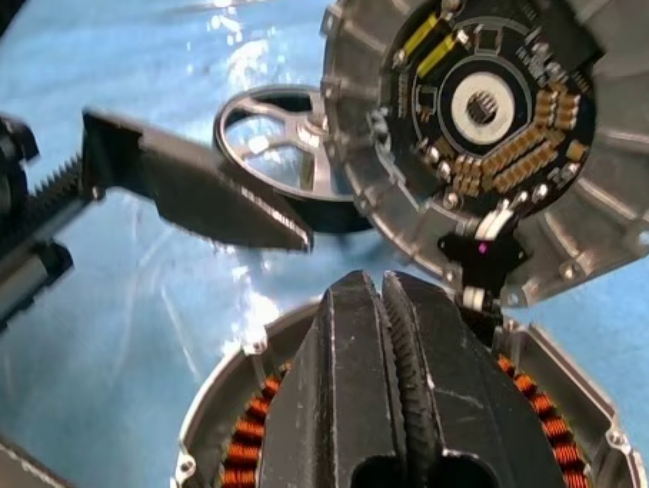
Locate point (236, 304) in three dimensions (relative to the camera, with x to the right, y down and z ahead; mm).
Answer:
(-31, 21, 197)

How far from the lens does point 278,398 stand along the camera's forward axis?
2.75 inches

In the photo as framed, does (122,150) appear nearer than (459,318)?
No

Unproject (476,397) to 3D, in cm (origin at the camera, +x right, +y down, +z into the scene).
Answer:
(1.8, 1.8, 6.6)

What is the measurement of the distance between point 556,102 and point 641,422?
0.09m

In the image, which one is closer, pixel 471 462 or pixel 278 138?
pixel 471 462

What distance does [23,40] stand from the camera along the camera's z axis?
434mm

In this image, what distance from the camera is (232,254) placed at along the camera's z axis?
0.712 feet

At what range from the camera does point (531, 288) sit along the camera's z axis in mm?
131

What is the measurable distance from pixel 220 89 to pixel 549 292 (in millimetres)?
255

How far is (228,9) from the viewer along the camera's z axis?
43.8 centimetres

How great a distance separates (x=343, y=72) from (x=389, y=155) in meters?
0.03

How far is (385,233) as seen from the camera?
6.11 inches

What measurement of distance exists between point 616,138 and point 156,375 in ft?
0.47

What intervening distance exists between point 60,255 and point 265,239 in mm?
63

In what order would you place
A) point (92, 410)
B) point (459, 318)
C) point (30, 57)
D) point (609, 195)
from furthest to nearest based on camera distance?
point (30, 57)
point (92, 410)
point (609, 195)
point (459, 318)

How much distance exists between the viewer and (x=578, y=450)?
12.0cm

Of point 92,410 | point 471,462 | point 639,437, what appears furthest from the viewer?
point 92,410

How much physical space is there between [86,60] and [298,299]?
0.29m

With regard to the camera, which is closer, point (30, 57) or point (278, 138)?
point (278, 138)

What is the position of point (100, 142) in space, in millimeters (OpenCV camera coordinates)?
(-62, -28, 154)

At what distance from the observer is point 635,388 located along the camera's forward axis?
0.16 metres

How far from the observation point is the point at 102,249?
22.7 cm
